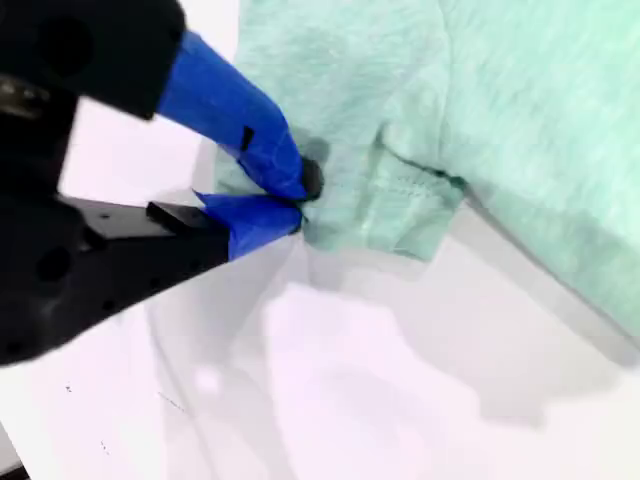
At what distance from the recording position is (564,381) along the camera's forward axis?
8.6cm

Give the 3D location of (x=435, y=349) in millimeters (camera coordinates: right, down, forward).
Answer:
(22, 30, 101)

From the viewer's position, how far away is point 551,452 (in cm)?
9.0

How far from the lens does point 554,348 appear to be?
0.09 metres

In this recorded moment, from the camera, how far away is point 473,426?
9.9 centimetres

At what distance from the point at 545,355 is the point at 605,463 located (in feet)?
0.08

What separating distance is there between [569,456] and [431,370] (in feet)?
0.10

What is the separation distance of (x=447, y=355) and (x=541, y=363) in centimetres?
2.0

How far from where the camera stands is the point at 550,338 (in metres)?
0.09

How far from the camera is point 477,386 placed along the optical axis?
9.6cm

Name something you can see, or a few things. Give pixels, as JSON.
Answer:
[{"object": "t-shirt", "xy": [401, 190]}]

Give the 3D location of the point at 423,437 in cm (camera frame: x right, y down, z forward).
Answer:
(2.0, 5.5, 10.7)

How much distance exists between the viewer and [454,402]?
0.328 feet

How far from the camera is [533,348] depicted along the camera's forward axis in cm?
8.8
